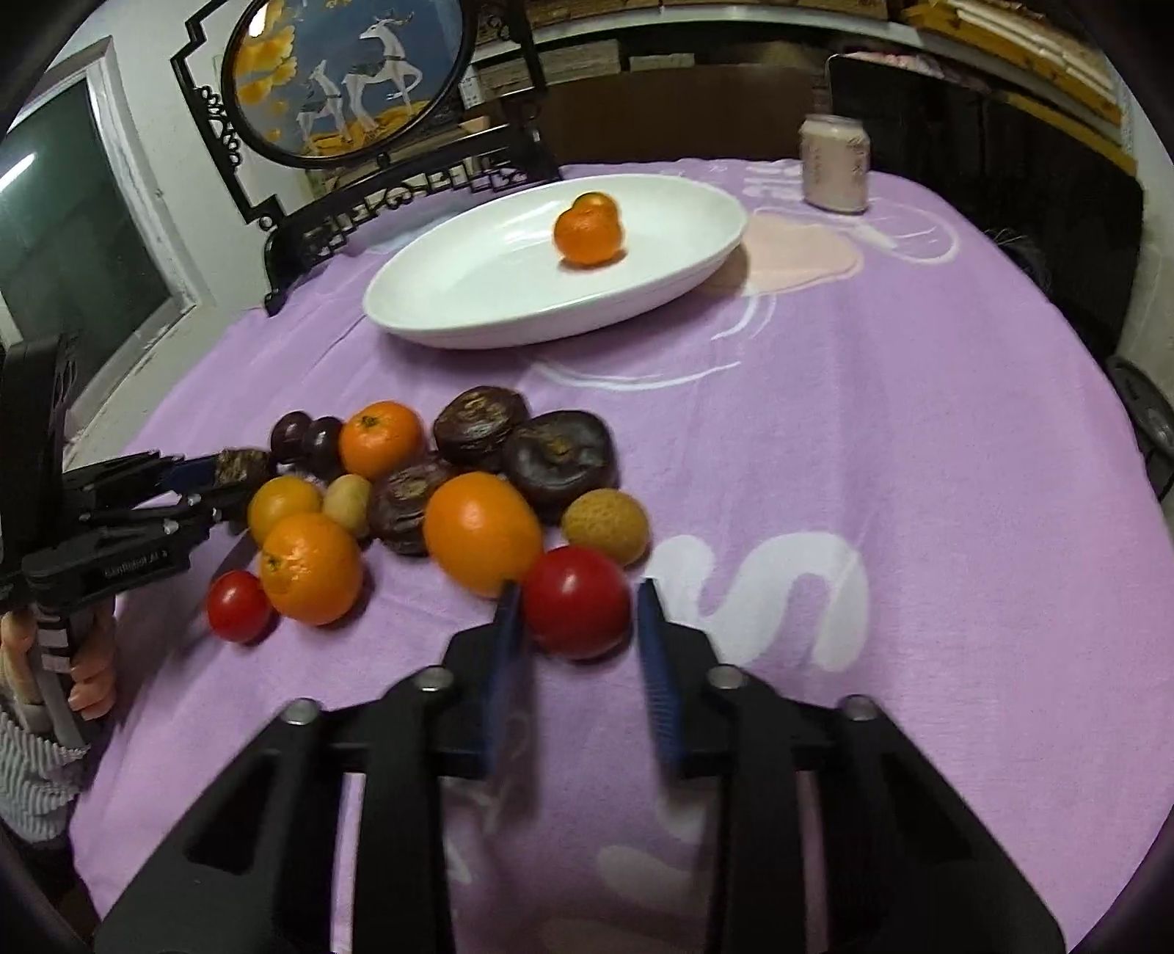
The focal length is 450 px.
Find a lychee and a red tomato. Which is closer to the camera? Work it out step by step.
Lychee: at (608, 526), depth ≈ 12.8 cm
Red tomato: at (576, 598), depth ≈ 10.8 cm
Depths: 10.8 < 12.8
Closer to the camera: red tomato
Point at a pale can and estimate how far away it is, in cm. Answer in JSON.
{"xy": [836, 163], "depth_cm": 26.6}
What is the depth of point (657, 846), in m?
0.085
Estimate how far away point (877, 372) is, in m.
0.165
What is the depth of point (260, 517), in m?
0.151
